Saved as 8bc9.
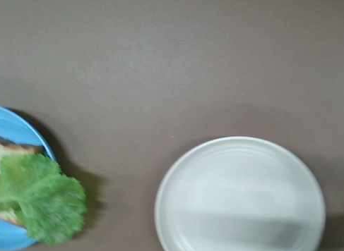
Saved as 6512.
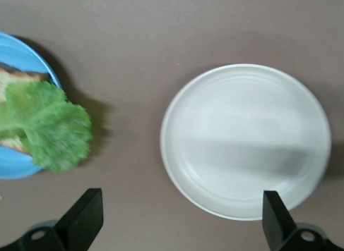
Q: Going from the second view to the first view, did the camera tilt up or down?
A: Up.
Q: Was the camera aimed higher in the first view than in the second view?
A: Yes.
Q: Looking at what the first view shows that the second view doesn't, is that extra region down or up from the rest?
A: Up.
